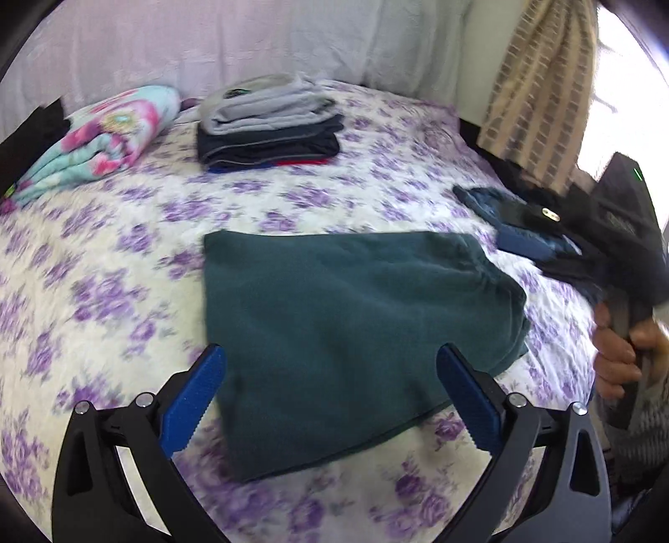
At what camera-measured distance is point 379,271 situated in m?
0.205

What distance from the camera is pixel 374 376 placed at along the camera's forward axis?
0.486 feet

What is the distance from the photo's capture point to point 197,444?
105mm

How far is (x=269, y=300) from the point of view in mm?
172

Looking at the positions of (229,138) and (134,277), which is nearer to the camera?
(134,277)

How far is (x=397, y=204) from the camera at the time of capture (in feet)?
1.201

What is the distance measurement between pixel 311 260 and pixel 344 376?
9.5 centimetres

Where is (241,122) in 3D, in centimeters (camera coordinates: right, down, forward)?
(-13.7, -23.3, 32.6)

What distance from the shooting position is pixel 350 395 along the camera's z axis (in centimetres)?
13.8

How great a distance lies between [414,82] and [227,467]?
110.5 centimetres

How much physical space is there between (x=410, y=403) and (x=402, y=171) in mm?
482

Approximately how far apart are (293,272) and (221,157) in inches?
10.63

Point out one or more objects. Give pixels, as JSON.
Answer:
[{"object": "floral bedspread", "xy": [105, 271]}, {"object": "folded flowery blanket", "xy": [100, 138]}]

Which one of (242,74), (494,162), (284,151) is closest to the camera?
(284,151)

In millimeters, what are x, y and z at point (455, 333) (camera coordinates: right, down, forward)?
(96, 45, 176)

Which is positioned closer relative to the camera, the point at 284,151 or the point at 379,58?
the point at 284,151

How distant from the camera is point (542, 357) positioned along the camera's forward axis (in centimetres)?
18.9

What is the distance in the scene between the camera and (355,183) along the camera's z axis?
388 millimetres
